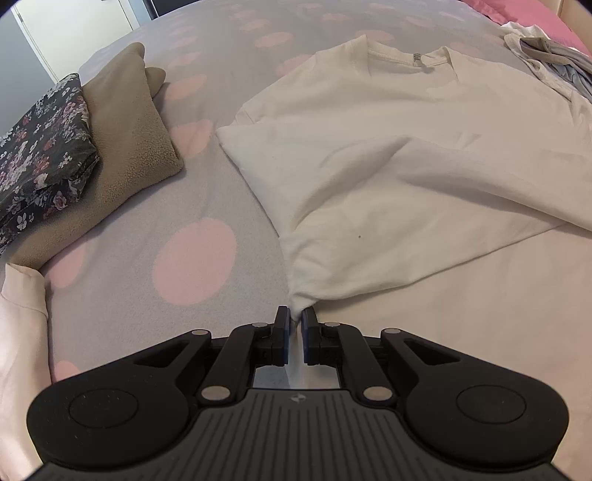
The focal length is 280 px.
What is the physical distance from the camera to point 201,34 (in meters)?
0.461

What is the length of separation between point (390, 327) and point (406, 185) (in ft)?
0.327

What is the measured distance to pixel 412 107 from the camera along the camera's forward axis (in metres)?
0.252

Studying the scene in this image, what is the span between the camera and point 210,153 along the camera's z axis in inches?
9.79

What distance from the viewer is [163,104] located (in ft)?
1.045

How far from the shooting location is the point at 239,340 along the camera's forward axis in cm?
9.1

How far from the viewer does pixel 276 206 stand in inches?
7.41

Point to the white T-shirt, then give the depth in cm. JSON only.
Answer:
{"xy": [407, 155], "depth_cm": 17.9}

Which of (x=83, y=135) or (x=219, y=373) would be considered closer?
(x=219, y=373)

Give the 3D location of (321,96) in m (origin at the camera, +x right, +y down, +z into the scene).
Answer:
(0.023, -0.151, 0.247)

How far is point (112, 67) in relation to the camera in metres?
0.256

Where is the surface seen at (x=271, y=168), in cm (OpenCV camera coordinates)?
(-2.1, -6.1, 20.8)

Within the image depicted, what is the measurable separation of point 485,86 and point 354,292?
1.201 feet

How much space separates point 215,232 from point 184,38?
0.588 meters

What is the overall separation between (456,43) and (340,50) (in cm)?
31.6

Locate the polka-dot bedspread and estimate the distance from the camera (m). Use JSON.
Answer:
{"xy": [192, 255], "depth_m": 0.199}

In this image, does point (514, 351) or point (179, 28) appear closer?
point (514, 351)

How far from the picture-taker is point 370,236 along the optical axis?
0.558ft
